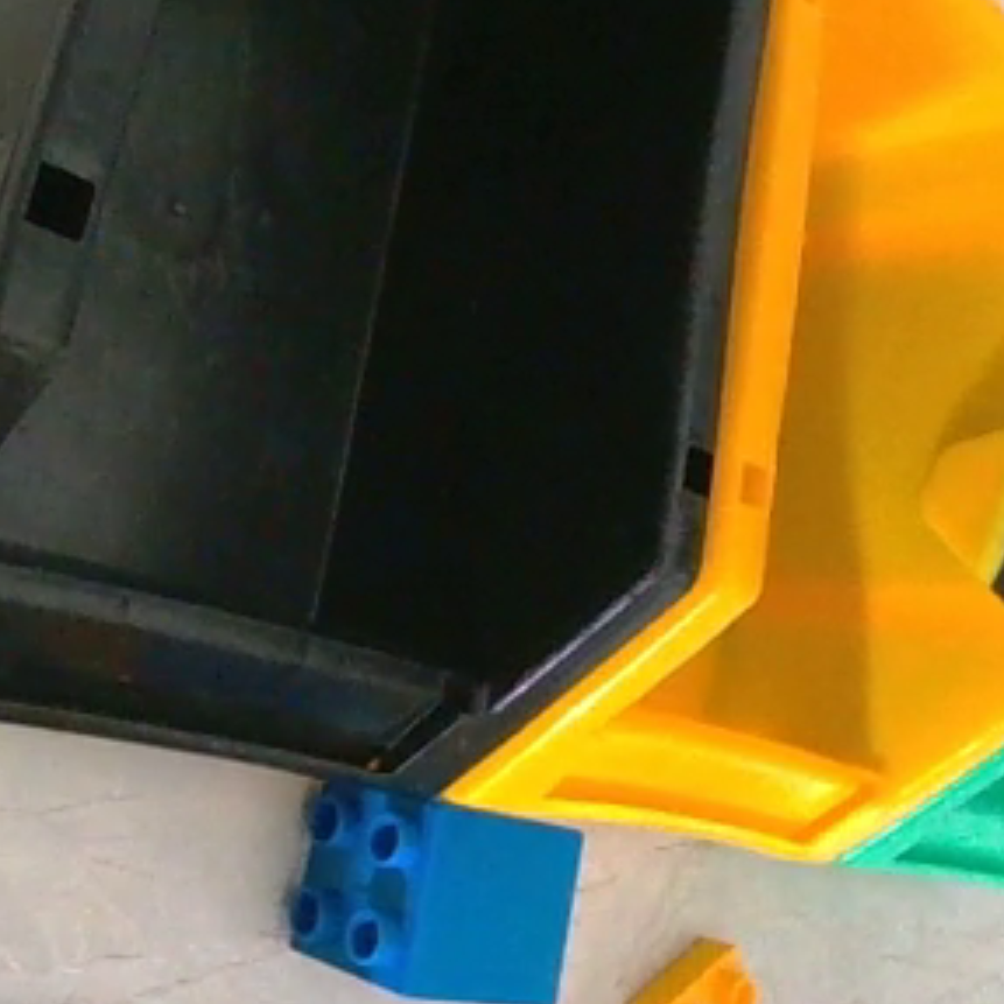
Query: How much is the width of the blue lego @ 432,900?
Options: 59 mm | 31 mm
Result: 31 mm
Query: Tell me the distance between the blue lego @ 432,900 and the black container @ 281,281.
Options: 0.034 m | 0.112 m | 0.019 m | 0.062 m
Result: 0.112 m
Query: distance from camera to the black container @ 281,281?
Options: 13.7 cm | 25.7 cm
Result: 25.7 cm
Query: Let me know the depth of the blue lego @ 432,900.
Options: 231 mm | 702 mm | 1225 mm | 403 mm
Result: 231 mm
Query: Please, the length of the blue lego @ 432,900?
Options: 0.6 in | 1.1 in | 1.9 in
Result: 1.9 in
